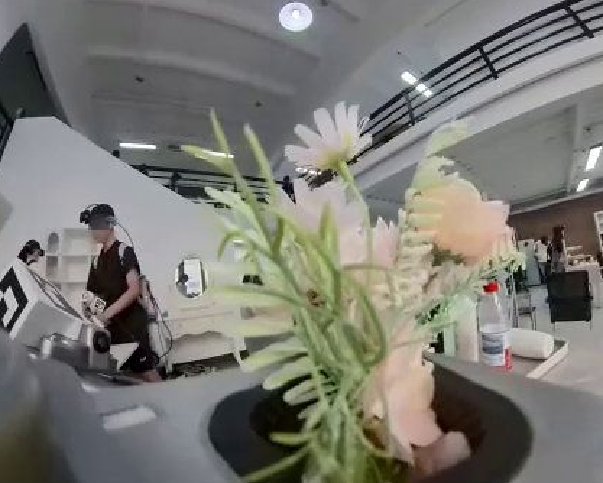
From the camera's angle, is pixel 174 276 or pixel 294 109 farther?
pixel 294 109

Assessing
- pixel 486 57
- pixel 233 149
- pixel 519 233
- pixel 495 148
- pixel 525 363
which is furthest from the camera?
pixel 233 149

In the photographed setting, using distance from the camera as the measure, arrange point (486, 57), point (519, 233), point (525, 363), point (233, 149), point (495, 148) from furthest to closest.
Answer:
point (233, 149) → point (519, 233) → point (495, 148) → point (486, 57) → point (525, 363)

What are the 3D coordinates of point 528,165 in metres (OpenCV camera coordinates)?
(4.096, -1.515, 2.548)

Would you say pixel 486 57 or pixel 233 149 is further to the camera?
pixel 233 149

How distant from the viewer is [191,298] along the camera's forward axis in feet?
9.932

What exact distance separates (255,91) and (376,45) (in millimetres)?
3518

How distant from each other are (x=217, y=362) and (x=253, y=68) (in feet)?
20.691

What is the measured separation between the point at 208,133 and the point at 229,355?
266.01 inches

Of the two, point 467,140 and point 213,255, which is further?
point 213,255

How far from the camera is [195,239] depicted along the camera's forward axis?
11.101ft

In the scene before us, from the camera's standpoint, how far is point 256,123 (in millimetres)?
6750

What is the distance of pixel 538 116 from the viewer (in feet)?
3.998

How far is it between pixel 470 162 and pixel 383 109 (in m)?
1.747

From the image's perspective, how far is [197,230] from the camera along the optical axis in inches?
134.79

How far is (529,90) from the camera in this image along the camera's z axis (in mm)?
1136

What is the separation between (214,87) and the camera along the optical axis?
536.5cm

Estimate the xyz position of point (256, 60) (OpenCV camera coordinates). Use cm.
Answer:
(-136.3, -438.6, 468.6)

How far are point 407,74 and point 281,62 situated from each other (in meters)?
3.106

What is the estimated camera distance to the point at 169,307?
2.819 m

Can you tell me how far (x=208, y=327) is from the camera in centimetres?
296.8

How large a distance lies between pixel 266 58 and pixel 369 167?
13.499 feet

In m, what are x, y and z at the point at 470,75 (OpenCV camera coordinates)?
(1.994, -2.211, 1.853)
